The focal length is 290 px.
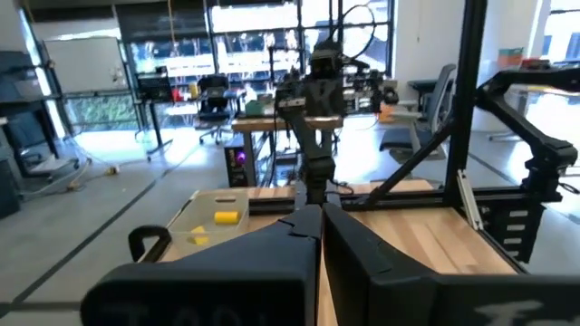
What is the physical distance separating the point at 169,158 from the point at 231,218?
3.414m

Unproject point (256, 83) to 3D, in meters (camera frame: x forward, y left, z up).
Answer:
(4.321, 0.532, 1.208)

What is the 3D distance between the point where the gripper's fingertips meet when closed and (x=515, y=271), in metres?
0.632

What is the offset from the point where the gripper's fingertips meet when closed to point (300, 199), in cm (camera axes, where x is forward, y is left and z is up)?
(71.7, -1.1, -7.6)

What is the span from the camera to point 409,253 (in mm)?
622

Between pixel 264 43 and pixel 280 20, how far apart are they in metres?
0.395

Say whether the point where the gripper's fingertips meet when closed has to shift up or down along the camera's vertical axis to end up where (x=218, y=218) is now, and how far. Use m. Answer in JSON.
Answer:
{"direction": "down", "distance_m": 0.118}

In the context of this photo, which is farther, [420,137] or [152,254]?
[420,137]

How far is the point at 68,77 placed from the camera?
413.2 centimetres

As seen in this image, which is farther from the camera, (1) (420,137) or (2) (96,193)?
(2) (96,193)

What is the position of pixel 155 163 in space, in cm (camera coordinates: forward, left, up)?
(371.3, 174.8, 2.9)

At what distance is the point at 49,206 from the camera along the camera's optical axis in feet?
9.162

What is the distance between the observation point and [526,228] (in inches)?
31.12

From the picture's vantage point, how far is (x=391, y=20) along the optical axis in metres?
4.340

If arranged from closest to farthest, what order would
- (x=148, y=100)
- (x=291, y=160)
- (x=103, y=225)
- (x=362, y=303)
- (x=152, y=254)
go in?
(x=362, y=303)
(x=152, y=254)
(x=103, y=225)
(x=291, y=160)
(x=148, y=100)

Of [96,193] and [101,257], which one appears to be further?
[96,193]

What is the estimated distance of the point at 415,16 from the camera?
4.216 m

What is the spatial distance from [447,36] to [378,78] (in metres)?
3.095

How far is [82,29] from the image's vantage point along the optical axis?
405.8 centimetres

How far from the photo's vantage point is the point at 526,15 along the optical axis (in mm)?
3475

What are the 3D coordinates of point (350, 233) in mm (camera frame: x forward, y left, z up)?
(78, -15, -18)

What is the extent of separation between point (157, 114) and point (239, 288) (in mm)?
4804

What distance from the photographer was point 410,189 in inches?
34.22

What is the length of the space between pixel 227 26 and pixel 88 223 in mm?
3054

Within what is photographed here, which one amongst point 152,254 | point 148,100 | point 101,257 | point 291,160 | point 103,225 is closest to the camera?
point 152,254

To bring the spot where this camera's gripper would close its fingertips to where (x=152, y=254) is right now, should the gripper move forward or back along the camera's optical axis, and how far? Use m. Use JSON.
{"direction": "forward", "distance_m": 0.539}

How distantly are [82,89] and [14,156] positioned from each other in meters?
1.453
